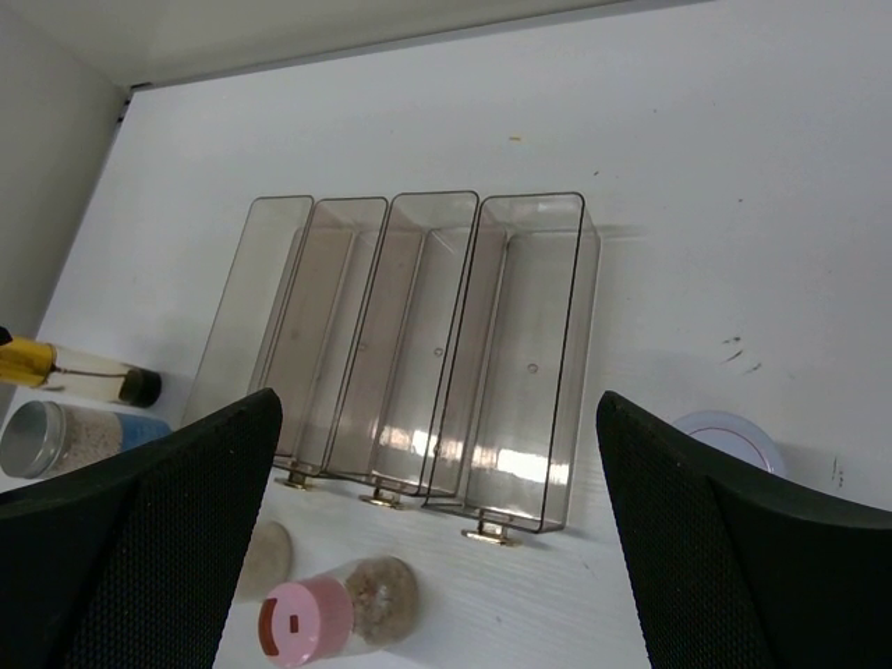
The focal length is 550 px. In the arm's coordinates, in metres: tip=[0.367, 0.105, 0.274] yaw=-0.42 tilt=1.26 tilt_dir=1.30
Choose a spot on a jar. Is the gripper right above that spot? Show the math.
Jar: at (354, 609)
Spot straight below the gripper: (611, 479)
Gap right in the picture ≈ -0.152 m
Gap up in the picture ≈ -0.081 m
Picture right, in the arm's axes = (cos(yaw), sin(yaw)) = (cos(-0.42), sin(-0.42)) = (0.913, -0.408)
Picture up, in the arm's axes = (-sin(yaw), cos(yaw)) = (0.408, 0.913)
Move = gap right × picture right + gap up × picture up = -0.152 × (0.913, -0.408) + (-0.081) × (0.408, 0.913) = (-0.172, -0.012) m
New position = tip + move = (0.367, 0.105) + (-0.172, -0.012) = (0.195, 0.093) m
Length of the move = √((-0.172)² + (-0.012)²) = 0.172 m
Lined up (within 0.02 m)? 0.172 ≥ 0.02, so no
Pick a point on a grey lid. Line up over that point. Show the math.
Grey lid: at (32, 438)
Spot straight below the gripper: (611, 479)
Gap right in the picture ≈ -0.391 m
Gap up in the picture ≈ 0.027 m
Picture right, in the arm's axes = (cos(yaw), sin(yaw)) = (cos(-0.42), sin(-0.42)) = (0.913, -0.408)
Picture up, in the arm's axes = (-sin(yaw), cos(yaw)) = (0.408, 0.913)
Move = gap right × picture right + gap up × picture up = -0.391 × (0.913, -0.408) + 0.027 × (0.408, 0.913) = (-0.346, 0.184) m
New position = tip + move = (0.367, 0.105) + (-0.346, 0.184) = (0.021, 0.289) m
Length of the move = √((-0.346)² + 0.184²) = 0.392 m
Lined up already (within 0.02 m)? 0.392 ≥ 0.02, so no
